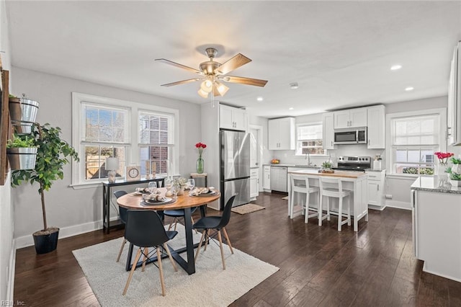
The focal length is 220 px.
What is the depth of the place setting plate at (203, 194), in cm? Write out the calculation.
Opposite edges: (189, 194), (217, 193)
True span ≈ 34.7 cm
Span in pixels = √((217 - 189)² + (194 - 193)²) = 28 px
Distance = focal length · true span / span in pixels = 220 · 34.7 / 28 = 272.6 cm
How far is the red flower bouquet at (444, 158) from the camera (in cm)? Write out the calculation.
Opposite edges: (433, 154), (453, 156)
True span ≈ 25.6 cm
Span in pixels = √((453 - 433)² + (156 - 154)²) = 20 px
Distance = focal length · true span / span in pixels = 220 · 25.6 / 20 = 281.6 cm
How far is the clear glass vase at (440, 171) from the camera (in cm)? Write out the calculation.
Opposite edges: (441, 163), (441, 178)
True span ≈ 19.7 cm
Span in pixels = 178 - 163 = 15 px
Distance = focal length · true span / span in pixels = 220 · 19.7 / 15 = 288.9 cm
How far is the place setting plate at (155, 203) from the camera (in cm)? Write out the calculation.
Opposite edges: (140, 203), (175, 200)
True span ≈ 37.6 cm
Span in pixels = √((175 - 140)² + (203 - 200)²) = 35 px
Distance = focal length · true span / span in pixels = 220 · 37.6 / 35 = 236.3 cm
